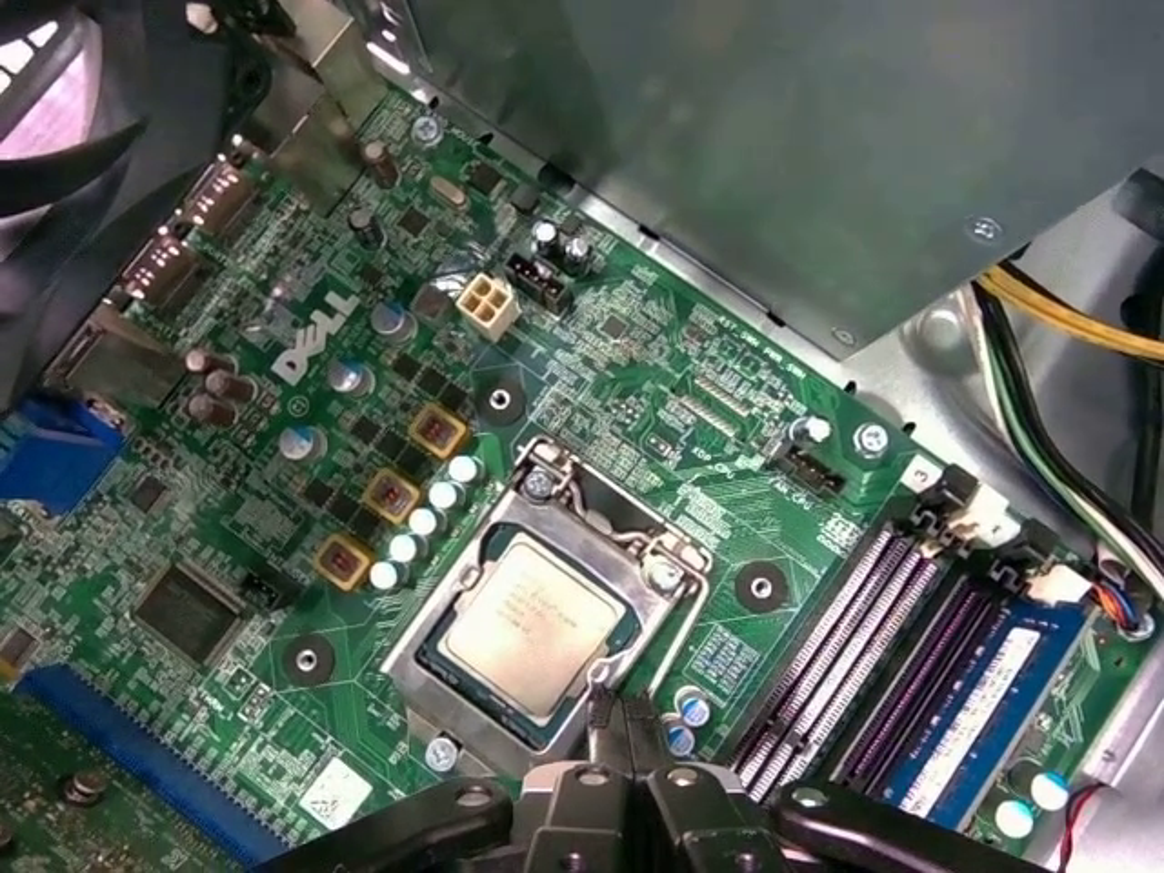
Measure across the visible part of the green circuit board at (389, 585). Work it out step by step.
Real size ≈ 16.0 cm
Edges: (240, 803), (626, 243)
Size in pixels = √((626 − 240)² + (803 − 243)²) = 680 px
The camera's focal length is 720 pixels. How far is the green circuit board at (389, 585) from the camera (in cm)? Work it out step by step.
Depth = focal length × real size / size in pixels = 720 × 16.0 / 680 = 16.9 cm
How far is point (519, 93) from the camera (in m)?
0.166
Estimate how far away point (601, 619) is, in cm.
16.2
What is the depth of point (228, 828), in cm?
15.4
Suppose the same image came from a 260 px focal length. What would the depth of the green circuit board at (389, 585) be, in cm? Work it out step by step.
Depth = focal length × real size / size in pixels = 260 × 16.0 / 680 = 6.1 cm
